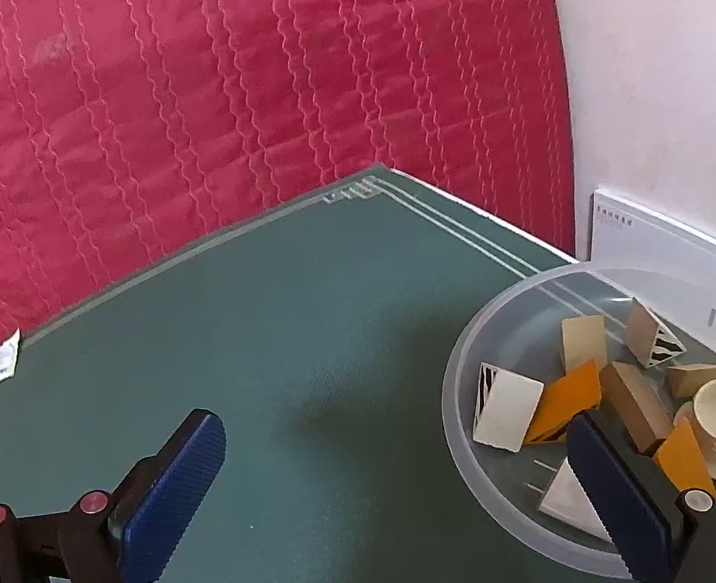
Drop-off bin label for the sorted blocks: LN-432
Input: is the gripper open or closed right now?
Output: The gripper is open, with its two jaws spread apart.
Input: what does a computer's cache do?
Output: It keeps frequently used data close at hand so it can be accessed faster.
Input: If I'm looking through this camera, how far away is the green mat at pixel [292, 391]? Give it in centimetres. No need to be exact.
Output: 30
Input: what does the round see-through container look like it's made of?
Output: It looks like translucent plastic.
Input: Estimate the real-world distance between the green mat at pixel [292, 391] and the red quilted cover at pixel [159, 50]. Give it in centimetres. No need to be exact.
Output: 50
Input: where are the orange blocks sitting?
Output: They're inside the round container on the right.
Input: Which object lies further away from the lens, the point at [148, 102] or the point at [583, 3]?
Output: point at [583, 3]
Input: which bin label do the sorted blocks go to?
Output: Bin LN-432.
Input: Tell me: the point at [146, 496] or the point at [700, 316], which is nearer the camera?
Output: point at [146, 496]
